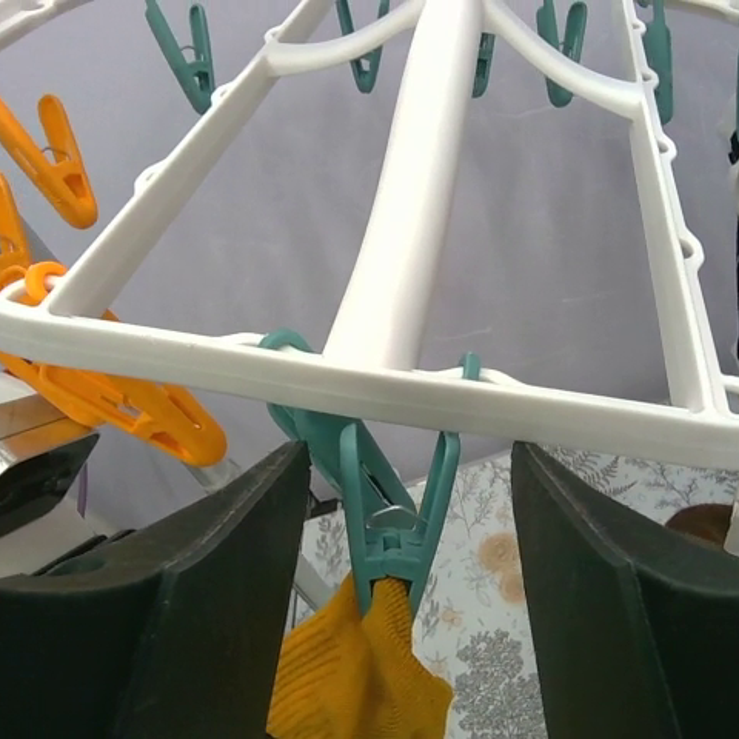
Prompt: Tell me whether the sock at pixel x=350, y=681 sits left of the fingers. (yes/no)
Response: Yes

